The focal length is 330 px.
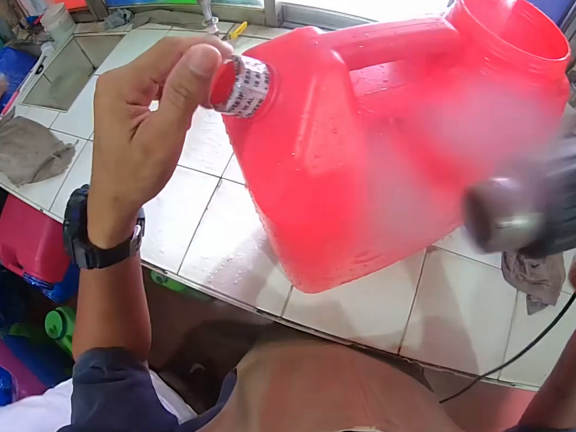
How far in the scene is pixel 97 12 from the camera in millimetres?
869

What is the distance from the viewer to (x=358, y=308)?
0.517 m

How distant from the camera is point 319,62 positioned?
0.601ft

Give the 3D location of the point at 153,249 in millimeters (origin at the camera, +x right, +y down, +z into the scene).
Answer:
(-256, 59, 587)

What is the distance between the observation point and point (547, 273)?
0.481m

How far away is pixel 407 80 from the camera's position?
0.663 feet

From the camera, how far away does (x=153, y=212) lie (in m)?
0.602

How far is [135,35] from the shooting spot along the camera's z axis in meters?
0.851

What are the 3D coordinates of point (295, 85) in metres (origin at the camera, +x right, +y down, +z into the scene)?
(0.003, -0.078, 0.187)

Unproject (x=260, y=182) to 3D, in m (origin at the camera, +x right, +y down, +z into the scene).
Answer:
(-0.018, -0.022, 0.216)

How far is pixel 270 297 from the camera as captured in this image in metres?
0.534

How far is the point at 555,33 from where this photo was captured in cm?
19.2
